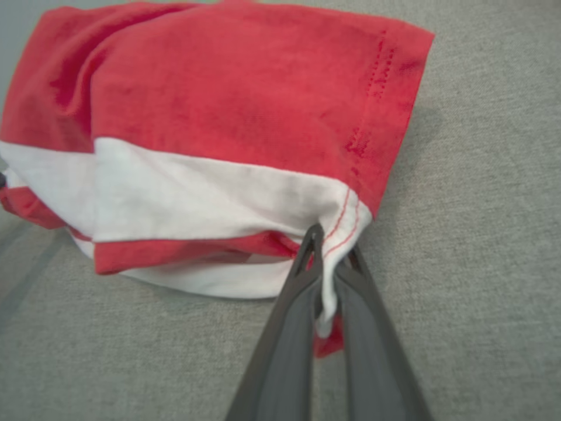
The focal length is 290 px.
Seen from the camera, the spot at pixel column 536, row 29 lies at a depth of 0.129 m.
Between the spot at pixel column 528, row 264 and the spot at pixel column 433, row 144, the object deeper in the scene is the spot at pixel column 433, row 144.
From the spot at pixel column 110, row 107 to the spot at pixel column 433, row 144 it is 0.126 m.
